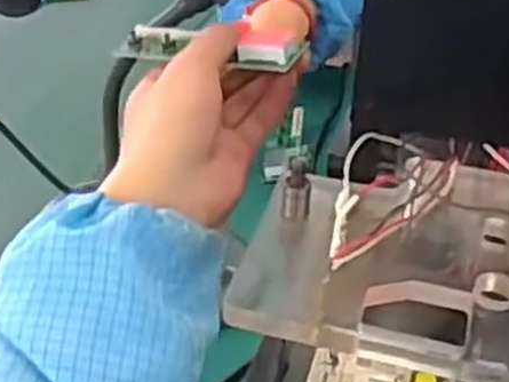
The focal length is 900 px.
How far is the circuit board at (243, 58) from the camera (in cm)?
46.1
